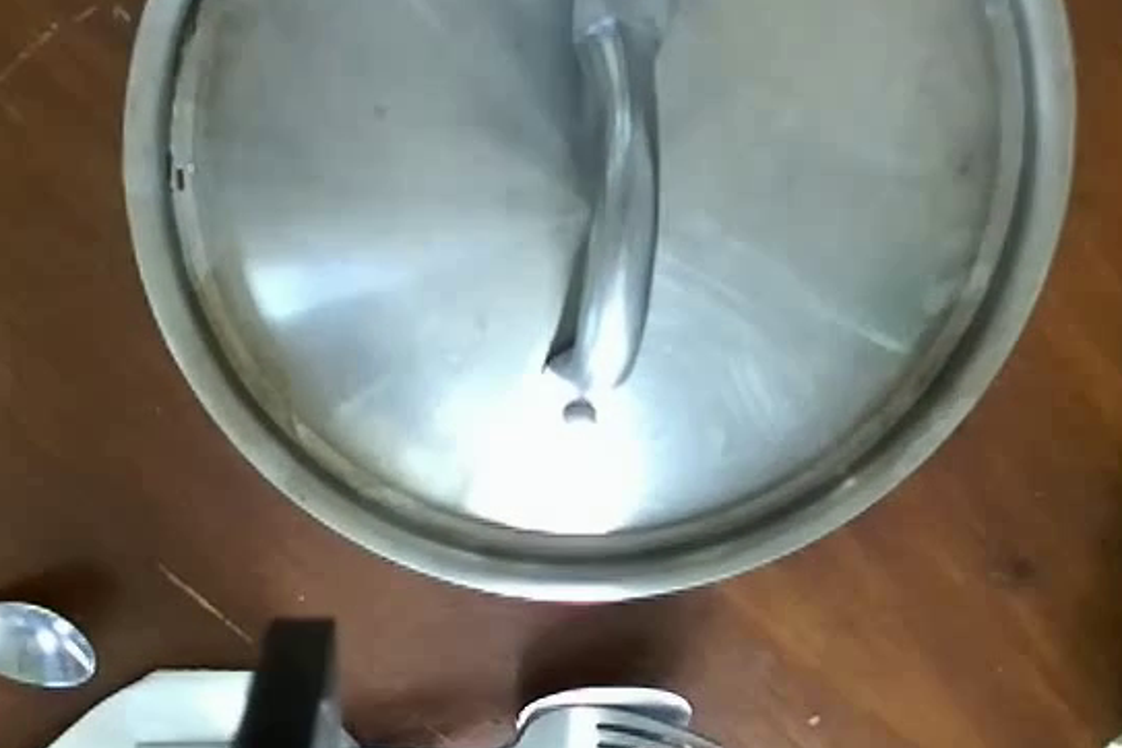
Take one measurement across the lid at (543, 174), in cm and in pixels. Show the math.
True size ≈ 19.3 cm
Edge pixels: (125, 174), (1069, 174)
Size in the image = 1069 - 125 = 944 px
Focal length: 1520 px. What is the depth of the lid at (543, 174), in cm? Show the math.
Distance from the camera = focal length · true size / size in the image = 1520 · 19.3 / 944 = 31.1 cm
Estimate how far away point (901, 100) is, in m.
0.299
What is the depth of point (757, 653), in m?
0.459
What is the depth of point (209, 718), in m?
0.468
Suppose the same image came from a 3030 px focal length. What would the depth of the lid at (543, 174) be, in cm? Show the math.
Distance from the camera = focal length · true size / size in the image = 3030 · 19.3 / 944 = 61.9 cm
